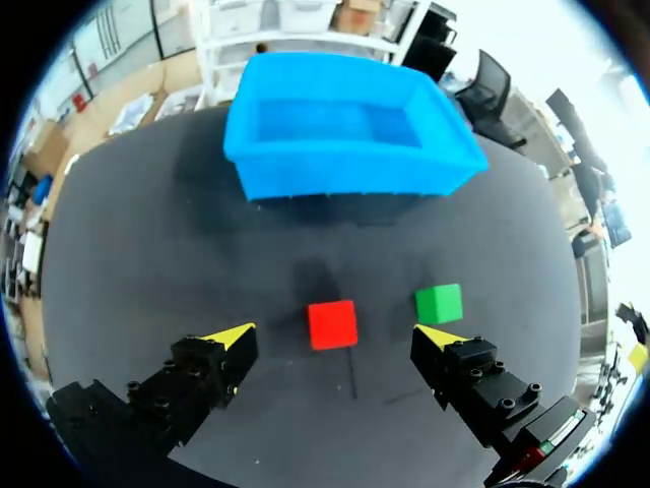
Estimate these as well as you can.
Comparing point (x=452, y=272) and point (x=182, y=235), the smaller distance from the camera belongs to point (x=182, y=235).
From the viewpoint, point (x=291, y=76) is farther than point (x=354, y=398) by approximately 5 cm.
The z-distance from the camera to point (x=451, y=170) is 17 cm.
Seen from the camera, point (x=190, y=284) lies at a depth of 14 cm.
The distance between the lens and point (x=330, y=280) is 17 cm.
